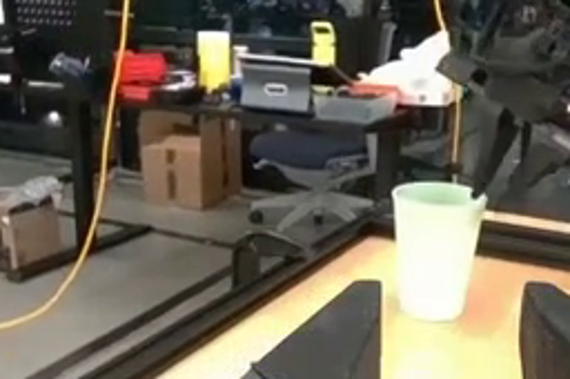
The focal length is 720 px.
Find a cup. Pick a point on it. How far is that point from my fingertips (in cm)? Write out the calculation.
Where the fingertips would meet: at (452, 315), depth ≈ 11.0 cm
Cup: at (435, 206), depth ≈ 60.3 cm
Ahead = object depth - fingertip depth = 60.3 - 11.0 = 49.3 cm
Right of the fingertips ≈ 3.2 cm
Down from the fingertips ≈ -0.5 cm
Total distance = sqrt(ahead^2 + right^2 + down^2) = sqrt(49.3^2 + 3.2^2 + (-0.5)^2) = 49.4 cm
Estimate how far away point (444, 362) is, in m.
0.558
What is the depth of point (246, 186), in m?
4.107
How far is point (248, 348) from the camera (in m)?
0.559
